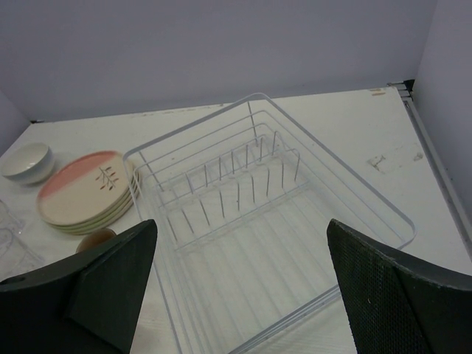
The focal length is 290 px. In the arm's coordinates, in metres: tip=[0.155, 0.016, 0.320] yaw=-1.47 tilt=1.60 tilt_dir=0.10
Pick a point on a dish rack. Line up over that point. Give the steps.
Dish rack: pixel (243, 191)
Going straight down, the gripper lands at: (288, 349)
Gap right in the picture ~ -0.060 m
Gap up in the picture ~ 0.280 m
Picture right, in the arm's axes = (cos(yaw), sin(yaw)) = (cos(-1.47), sin(-1.47)) = (0.101, -0.995)
Picture up, in the arm's axes = (-sin(yaw), cos(yaw)) = (0.995, 0.101)
Move = gap right * picture right + gap up * picture up = -0.060 * (0.101, -0.995) + 0.280 * (0.995, 0.101) = (0.273, 0.088) m
Goal = tip + move = (0.155, 0.016) + (0.273, 0.088) = (0.428, 0.104) m
Distance to move = sqrt(0.273**2 + 0.088**2) = 0.287 m
Lined up before moving (within 0.02 m)? 0.287 >= 0.02, so no
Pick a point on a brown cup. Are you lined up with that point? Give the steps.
Brown cup: pixel (97, 237)
Going straight down, the gripper lands at: (288, 349)
Gap right in the picture ~ -0.294 m
Gap up in the picture ~ 0.160 m
Picture right, in the arm's axes = (cos(yaw), sin(yaw)) = (cos(-1.47), sin(-1.47)) = (0.101, -0.995)
Picture up, in the arm's axes = (-sin(yaw), cos(yaw)) = (0.995, 0.101)
Move = gap right * picture right + gap up * picture up = -0.294 * (0.101, -0.995) + 0.160 * (0.995, 0.101) = (0.130, 0.309) m
Goal = tip + move = (0.155, 0.016) + (0.130, 0.309) = (0.285, 0.325) m
Distance to move = sqrt(0.130**2 + 0.309**2) = 0.335 m
Lined up (within 0.02 m)? 0.335 >= 0.02, so no
